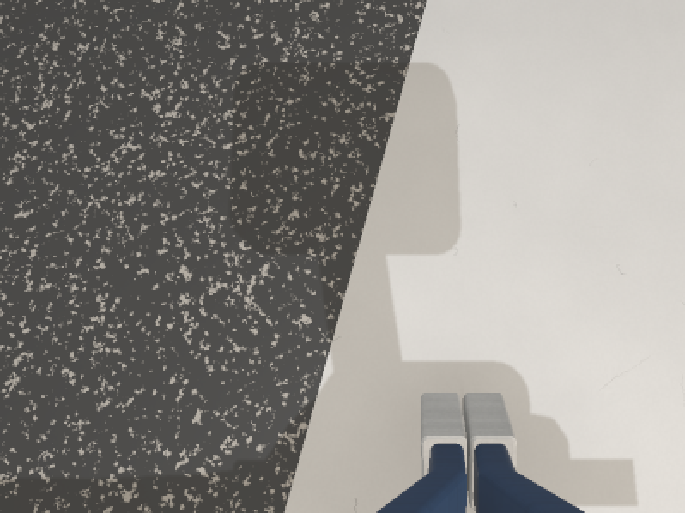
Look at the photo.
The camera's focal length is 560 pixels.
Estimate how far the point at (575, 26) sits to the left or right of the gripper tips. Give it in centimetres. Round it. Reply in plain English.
The lateral offset of the point at (575, 26) from the gripper fingertips is 4 centimetres to the right.

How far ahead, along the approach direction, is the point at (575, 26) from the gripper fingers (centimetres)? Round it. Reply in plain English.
Moving straight along its axis, the tool tip reaches the level of the point at (575, 26) after 6 centimetres.

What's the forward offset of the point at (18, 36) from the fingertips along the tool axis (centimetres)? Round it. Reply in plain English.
The forward distance from the fingertips along the approach axis to the point at (18, 36) is 6 centimetres.

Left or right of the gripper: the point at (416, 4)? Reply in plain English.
The side of the gripper that the point at (416, 4) is on is the left.

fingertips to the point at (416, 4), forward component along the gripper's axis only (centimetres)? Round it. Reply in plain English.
Depth-wise, along the approach, the point at (416, 4) lies in front of the fingers by 6 centimetres.

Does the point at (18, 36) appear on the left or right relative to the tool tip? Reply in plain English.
To bring the tool in line with the point at (18, 36), nudge it left.

